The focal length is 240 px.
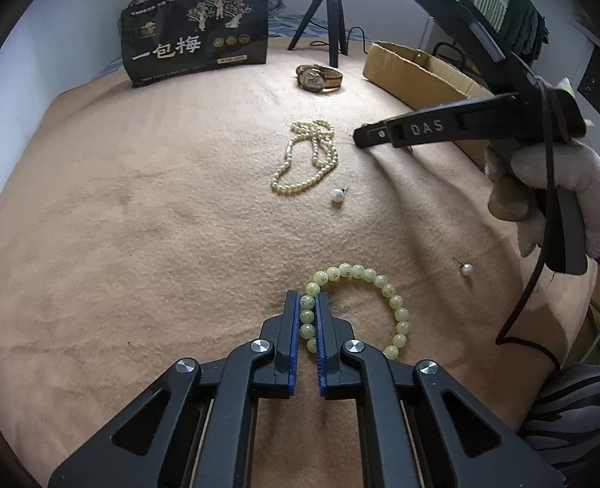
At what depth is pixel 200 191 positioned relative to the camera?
0.492 feet

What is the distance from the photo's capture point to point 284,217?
0.146 meters

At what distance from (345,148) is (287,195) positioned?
7.3 centimetres

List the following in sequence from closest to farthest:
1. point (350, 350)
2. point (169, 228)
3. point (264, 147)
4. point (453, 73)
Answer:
1. point (350, 350)
2. point (169, 228)
3. point (264, 147)
4. point (453, 73)

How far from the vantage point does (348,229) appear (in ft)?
0.477

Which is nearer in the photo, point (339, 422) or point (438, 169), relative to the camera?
point (339, 422)

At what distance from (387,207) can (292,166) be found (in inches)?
2.91

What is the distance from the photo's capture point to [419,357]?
0.358 ft

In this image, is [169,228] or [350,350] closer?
[350,350]

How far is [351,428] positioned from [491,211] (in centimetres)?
15.0

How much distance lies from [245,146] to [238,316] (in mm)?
130

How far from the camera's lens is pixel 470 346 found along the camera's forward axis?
4.41 inches

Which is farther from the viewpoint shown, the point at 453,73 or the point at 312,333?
the point at 453,73

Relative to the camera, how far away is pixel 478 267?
141mm

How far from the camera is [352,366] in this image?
2.76 inches

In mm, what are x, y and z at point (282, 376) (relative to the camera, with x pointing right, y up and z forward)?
(-6, -40, 66)

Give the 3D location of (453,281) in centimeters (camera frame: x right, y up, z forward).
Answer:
(10.0, -2.5, 13.4)

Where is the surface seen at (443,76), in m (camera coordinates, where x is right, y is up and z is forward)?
(0.255, 0.298, 0.293)

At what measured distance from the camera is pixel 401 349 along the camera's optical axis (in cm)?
11.1

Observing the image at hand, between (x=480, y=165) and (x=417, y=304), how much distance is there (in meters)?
0.200

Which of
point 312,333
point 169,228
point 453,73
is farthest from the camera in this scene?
point 453,73

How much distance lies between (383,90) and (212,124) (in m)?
0.240

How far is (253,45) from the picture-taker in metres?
0.267
